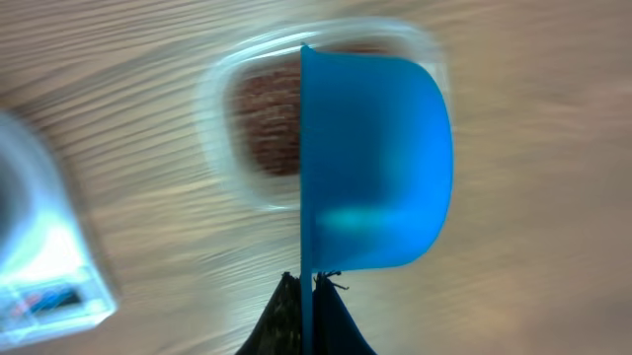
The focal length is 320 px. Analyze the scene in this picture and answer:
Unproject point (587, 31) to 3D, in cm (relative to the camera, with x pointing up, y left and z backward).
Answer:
(13.4, -25.3, -29.3)

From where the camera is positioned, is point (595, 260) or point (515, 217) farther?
point (595, 260)

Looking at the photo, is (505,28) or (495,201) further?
(495,201)

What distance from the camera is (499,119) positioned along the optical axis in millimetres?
307

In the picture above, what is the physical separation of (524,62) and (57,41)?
0.403 metres

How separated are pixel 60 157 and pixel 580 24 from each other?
18.89 inches

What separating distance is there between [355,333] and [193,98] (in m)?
0.259

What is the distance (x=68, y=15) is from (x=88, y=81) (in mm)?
50

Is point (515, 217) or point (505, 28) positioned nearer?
point (505, 28)

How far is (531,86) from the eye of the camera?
11.87 inches

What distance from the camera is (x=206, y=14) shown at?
259 mm

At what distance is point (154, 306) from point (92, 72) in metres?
0.226

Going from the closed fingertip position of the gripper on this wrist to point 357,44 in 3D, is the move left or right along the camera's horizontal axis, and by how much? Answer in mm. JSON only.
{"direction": "right", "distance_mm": 39}

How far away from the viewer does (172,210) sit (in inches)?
11.73

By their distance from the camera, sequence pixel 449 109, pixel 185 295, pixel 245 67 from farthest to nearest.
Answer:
pixel 185 295 > pixel 449 109 > pixel 245 67

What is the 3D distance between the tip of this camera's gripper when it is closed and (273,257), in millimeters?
234

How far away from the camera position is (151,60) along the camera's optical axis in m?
0.263

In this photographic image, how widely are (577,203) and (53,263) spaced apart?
20.28 inches

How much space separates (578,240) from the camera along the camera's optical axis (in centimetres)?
35.2

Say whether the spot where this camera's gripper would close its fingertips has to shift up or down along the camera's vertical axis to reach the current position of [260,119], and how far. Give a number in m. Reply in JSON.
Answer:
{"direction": "up", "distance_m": 0.085}

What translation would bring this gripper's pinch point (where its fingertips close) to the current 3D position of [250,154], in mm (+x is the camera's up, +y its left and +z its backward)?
(55, 57, -197)

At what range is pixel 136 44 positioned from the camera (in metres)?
0.259

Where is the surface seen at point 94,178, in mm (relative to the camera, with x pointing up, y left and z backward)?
(-3, 195, -283)

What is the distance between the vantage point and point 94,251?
300mm

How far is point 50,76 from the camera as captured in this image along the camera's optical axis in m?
0.259

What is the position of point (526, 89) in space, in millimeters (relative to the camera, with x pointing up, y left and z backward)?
(83, -203, -302)

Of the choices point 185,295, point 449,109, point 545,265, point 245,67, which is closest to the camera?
point 245,67
